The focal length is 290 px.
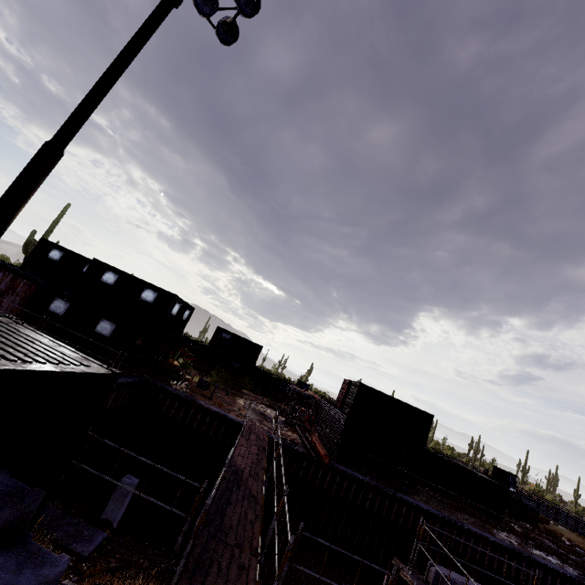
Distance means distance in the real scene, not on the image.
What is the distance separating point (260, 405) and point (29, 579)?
2519cm

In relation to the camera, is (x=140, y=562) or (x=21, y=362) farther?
(x=140, y=562)

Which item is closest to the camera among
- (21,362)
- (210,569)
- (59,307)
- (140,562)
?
(21,362)

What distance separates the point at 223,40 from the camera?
7.25 metres

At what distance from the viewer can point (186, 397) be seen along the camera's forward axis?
1716 cm

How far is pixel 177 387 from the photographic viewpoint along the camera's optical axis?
61.0 feet

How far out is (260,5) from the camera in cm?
707

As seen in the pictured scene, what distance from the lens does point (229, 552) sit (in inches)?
232

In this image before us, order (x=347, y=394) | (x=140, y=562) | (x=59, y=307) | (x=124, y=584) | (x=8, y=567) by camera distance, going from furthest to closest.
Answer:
(x=347, y=394)
(x=59, y=307)
(x=140, y=562)
(x=124, y=584)
(x=8, y=567)

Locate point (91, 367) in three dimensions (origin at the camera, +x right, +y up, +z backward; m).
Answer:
(-3.06, -1.15, -4.46)

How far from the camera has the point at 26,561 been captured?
2.78 metres

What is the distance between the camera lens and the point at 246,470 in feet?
34.0

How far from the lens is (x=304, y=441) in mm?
17766

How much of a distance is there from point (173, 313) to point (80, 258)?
344 inches

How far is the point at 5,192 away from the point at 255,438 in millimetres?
13676

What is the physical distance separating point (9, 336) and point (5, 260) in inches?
3786

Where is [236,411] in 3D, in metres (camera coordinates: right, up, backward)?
(-3.62, -7.68, -18.83)

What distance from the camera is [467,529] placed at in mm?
16297

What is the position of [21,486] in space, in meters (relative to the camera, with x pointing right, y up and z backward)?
(-2.88, -2.06, -3.10)

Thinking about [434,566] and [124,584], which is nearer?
[124,584]

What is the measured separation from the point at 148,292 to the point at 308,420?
15291 millimetres

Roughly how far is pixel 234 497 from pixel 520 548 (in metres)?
19.9

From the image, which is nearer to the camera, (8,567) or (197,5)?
(8,567)
